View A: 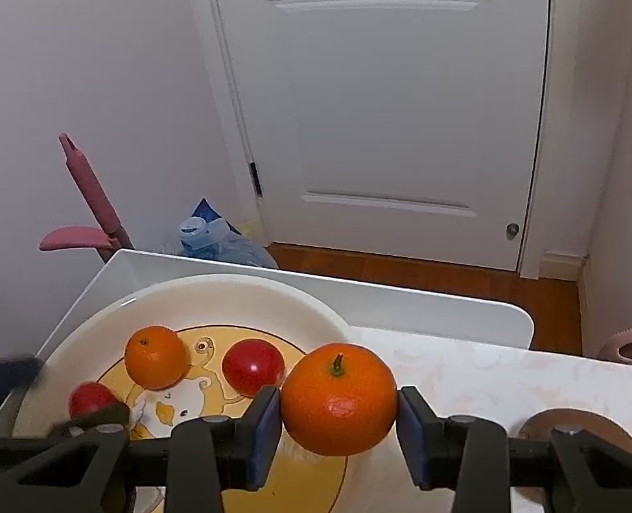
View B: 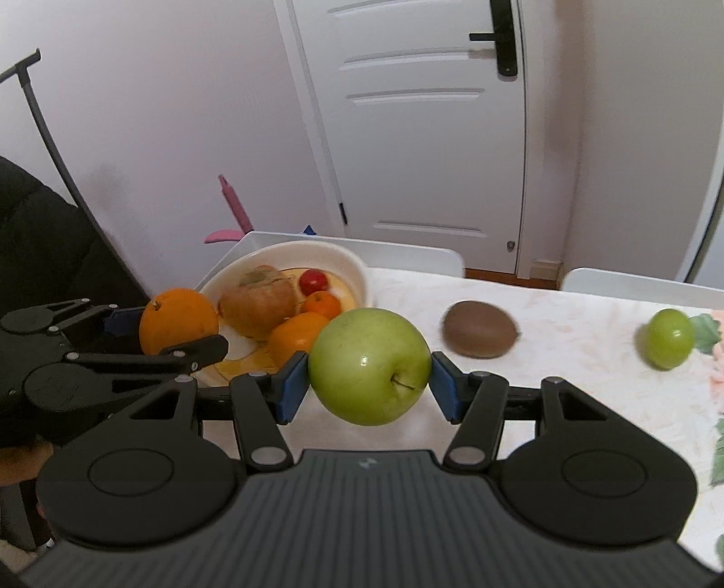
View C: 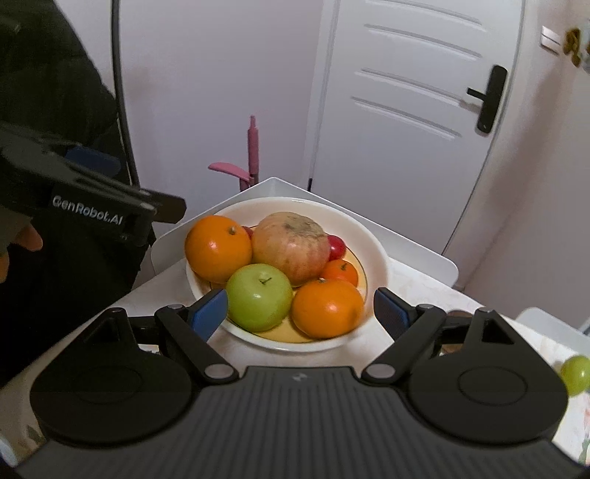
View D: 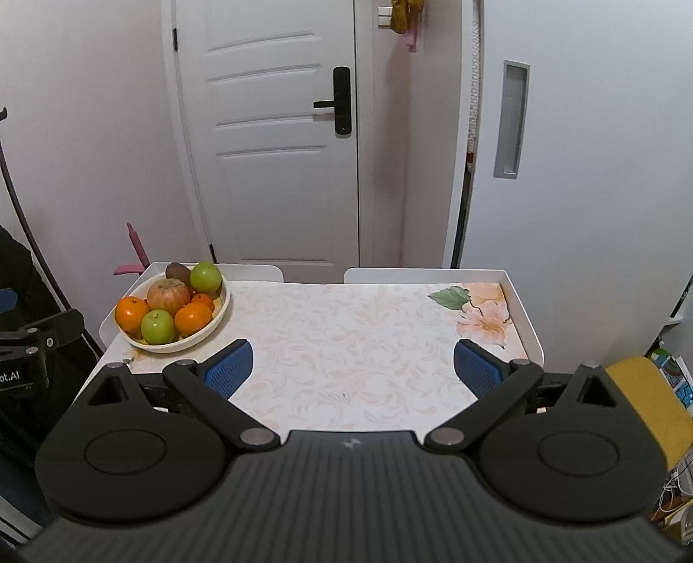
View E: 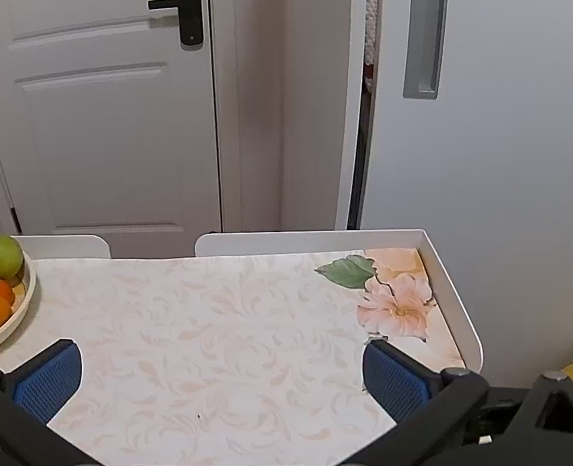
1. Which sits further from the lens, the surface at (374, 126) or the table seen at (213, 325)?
The surface at (374, 126).
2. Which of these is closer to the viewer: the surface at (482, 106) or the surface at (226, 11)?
The surface at (482, 106).
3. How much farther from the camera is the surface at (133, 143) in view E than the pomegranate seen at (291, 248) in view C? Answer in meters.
1.099 m.
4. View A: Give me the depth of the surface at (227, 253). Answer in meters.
0.891 m.
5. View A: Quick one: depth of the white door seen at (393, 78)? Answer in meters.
1.039 m.
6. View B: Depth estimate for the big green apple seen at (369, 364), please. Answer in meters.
0.113 m.
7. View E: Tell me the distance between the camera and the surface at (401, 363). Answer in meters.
0.113 m.
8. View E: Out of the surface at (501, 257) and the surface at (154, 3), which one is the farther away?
The surface at (154, 3).
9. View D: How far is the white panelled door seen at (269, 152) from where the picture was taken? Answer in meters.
1.255 m.
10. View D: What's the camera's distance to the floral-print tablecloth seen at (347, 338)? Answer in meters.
0.442 m.
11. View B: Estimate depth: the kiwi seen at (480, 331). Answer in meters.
0.253 m.
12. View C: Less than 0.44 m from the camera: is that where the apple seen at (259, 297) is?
Yes.
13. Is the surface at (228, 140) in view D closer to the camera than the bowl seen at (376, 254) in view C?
No.
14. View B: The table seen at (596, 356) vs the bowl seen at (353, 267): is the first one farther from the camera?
No.
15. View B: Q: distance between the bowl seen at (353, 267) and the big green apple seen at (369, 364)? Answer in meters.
0.230 m.
